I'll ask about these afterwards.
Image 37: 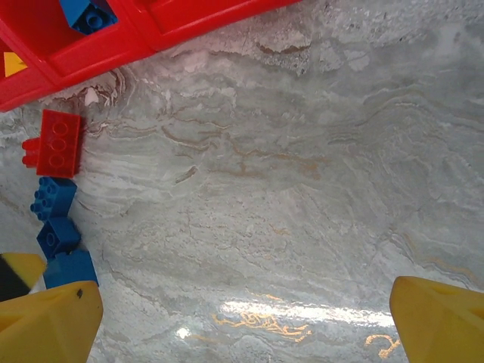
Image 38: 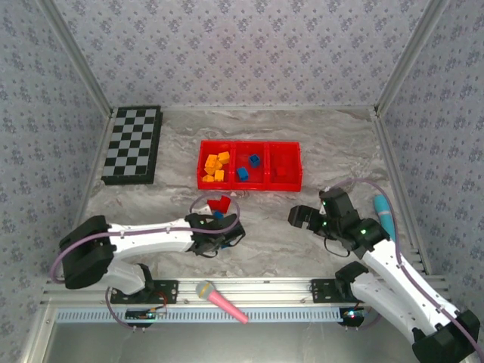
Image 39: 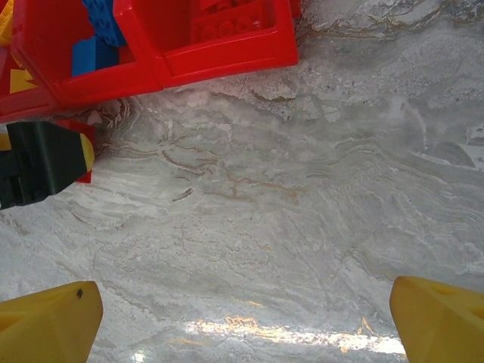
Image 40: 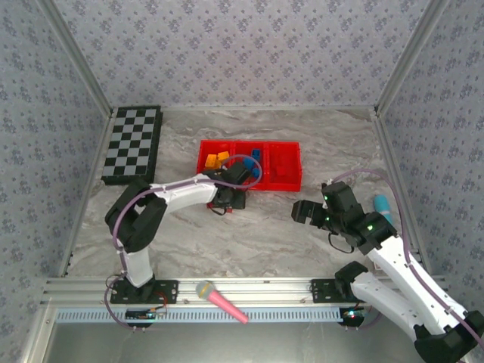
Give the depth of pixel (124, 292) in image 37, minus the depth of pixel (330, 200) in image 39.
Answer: 5cm
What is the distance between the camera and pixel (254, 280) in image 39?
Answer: about 24cm
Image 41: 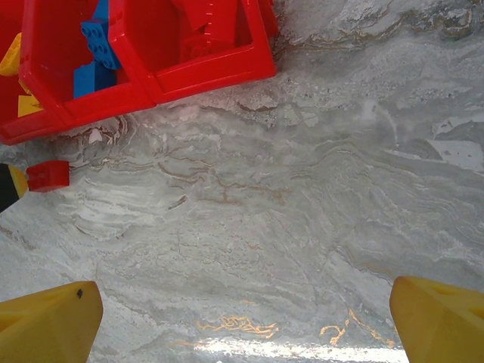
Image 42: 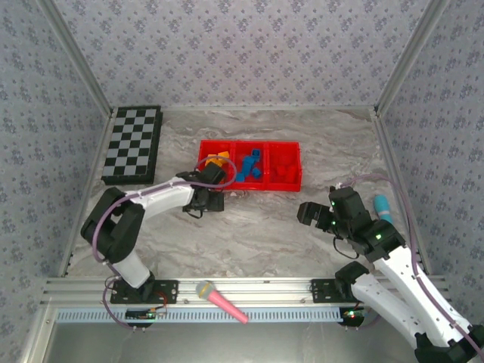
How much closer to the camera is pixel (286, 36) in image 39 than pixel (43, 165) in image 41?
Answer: 14cm
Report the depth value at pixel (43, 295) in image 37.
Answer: about 8cm
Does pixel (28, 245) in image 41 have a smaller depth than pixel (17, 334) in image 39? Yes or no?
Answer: no
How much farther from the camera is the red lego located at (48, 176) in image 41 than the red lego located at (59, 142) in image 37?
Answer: 6cm
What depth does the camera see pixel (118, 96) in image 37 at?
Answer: about 28cm
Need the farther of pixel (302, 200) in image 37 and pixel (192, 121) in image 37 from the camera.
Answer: pixel (192, 121) in image 37
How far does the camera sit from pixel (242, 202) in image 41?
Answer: about 27cm
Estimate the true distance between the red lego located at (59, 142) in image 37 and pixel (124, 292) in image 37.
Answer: about 16cm
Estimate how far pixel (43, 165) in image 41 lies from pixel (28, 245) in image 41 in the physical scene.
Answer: about 11cm
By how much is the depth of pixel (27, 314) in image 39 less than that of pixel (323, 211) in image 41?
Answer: 17cm
